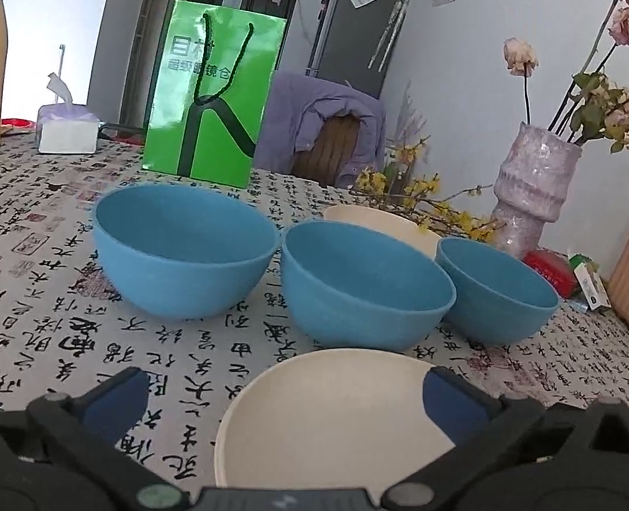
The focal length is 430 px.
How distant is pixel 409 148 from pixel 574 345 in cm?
41.7

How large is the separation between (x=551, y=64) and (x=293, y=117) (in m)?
0.915

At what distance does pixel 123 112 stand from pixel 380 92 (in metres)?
2.277

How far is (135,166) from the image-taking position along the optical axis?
648 mm

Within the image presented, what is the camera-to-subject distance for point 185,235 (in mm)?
396

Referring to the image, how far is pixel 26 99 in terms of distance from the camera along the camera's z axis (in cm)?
242.5

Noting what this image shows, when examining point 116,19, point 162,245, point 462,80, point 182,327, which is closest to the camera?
point 182,327

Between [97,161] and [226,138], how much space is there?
0.218 meters

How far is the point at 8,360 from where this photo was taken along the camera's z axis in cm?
23.0

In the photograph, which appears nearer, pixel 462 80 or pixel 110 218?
pixel 110 218

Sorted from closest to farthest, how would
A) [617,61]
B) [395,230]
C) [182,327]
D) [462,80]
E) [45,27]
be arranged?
[182,327] → [395,230] → [617,61] → [462,80] → [45,27]

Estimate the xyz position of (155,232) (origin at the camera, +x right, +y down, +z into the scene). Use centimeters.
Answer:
(-14.6, -2.2, 38.1)

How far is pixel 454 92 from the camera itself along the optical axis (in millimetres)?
1950

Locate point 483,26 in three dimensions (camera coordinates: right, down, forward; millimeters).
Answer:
(804, -1065, 1706)

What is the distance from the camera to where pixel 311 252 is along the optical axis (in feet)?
1.309

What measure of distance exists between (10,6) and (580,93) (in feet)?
10.878

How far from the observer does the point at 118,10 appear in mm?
2518

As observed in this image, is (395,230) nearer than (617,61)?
Yes

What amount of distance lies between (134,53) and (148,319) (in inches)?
153.25

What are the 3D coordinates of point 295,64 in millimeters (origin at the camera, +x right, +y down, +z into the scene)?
(-198, -2216, 4686)

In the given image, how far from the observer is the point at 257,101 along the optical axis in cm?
63.2

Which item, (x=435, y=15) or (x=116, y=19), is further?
(x=116, y=19)

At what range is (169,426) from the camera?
23.6cm
